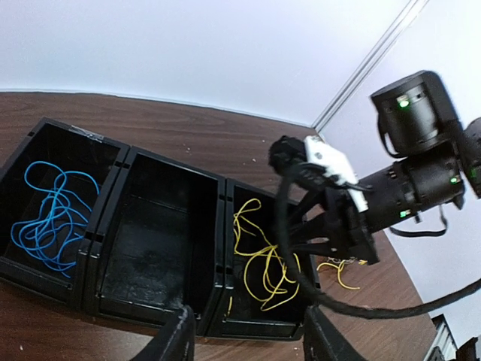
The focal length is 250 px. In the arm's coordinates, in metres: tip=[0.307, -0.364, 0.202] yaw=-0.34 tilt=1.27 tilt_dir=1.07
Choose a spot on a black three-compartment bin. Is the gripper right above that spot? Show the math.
Black three-compartment bin: at (261, 323)
Spot straight below the gripper: (162, 358)
Gap right in the picture ≈ 0.089 m
Gap up in the picture ≈ 0.047 m
Picture right, in the arm's axes = (cos(yaw), sin(yaw)) = (cos(-0.34), sin(-0.34)) = (0.943, -0.333)
Picture up, in the arm's axes = (-sin(yaw), cos(yaw)) = (0.333, 0.943)
Move = gap right · picture right + gap up · picture up = 0.089 · (0.943, -0.333) + 0.047 · (0.333, 0.943) = (0.100, 0.015) m
New position = tip + move = (0.307, -0.364) + (0.100, 0.015) = (0.407, -0.349) m
Length of the move = √(0.100² + 0.015²) = 0.101 m
Lined up (within 0.02 m)? 0.101 ≥ 0.02, so no
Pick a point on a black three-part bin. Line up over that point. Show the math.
Black three-part bin: at (152, 253)
Spot straight below the gripper: (162, 358)
Gap right in the picture ≈ -0.033 m
Gap up in the picture ≈ 0.119 m
Picture right, in the arm's axes = (cos(yaw), sin(yaw)) = (cos(-0.34), sin(-0.34)) = (0.943, -0.333)
Picture up, in the arm's axes = (-sin(yaw), cos(yaw)) = (0.333, 0.943)
Move = gap right · picture right + gap up · picture up = -0.033 · (0.943, -0.333) + 0.119 · (0.333, 0.943) = (0.009, 0.123) m
New position = tip + move = (0.307, -0.364) + (0.009, 0.123) = (0.316, -0.241) m
Length of the move = √(0.009² + 0.123²) = 0.123 m
Already lined up (within 0.02 m)? 0.123 ≥ 0.02, so no
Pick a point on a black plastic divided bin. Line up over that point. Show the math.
Black plastic divided bin: at (65, 146)
Spot straight below the gripper: (162, 358)
Gap right in the picture ≈ -0.180 m
Gap up in the picture ≈ 0.178 m
Picture right, in the arm's axes = (cos(yaw), sin(yaw)) = (cos(-0.34), sin(-0.34)) = (0.943, -0.333)
Picture up, in the arm's axes = (-sin(yaw), cos(yaw)) = (0.333, 0.943)
Move = gap right · picture right + gap up · picture up = -0.180 · (0.943, -0.333) + 0.178 · (0.333, 0.943) = (-0.110, 0.228) m
New position = tip + move = (0.307, -0.364) + (-0.110, 0.228) = (0.197, -0.136) m
Length of the move = √((-0.110)² + 0.228²) = 0.253 m
Already lined up (within 0.02 m)? 0.253 ≥ 0.02, so no
